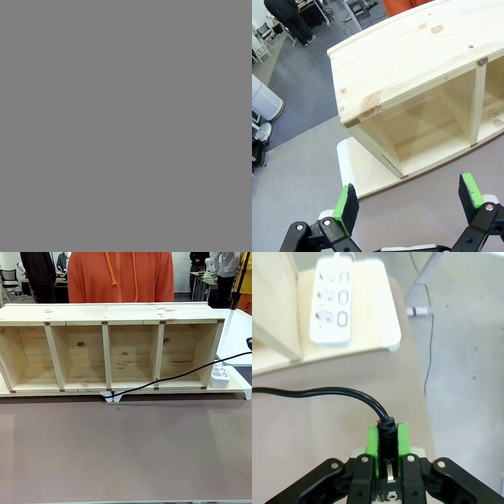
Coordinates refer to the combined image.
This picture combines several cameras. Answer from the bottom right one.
camera-to-spot at 421,294 distance (m) ... 1.43
the spot at 394,333 range from camera (m) ... 0.36
distance the spot at 357,256 to the spot at 394,333 (m) ... 1.33
camera distance difference the spot at 398,433 vs the spot at 360,482 (m) ... 0.04
depth reading for the spot at 488,390 (m) ... 1.43
spatial distance the spot at 421,294 to the spot at 488,390 (m) ... 0.95
the spot at 357,256 observed depth (m) ... 1.35
depth to the spot at 480,405 (m) ... 1.41
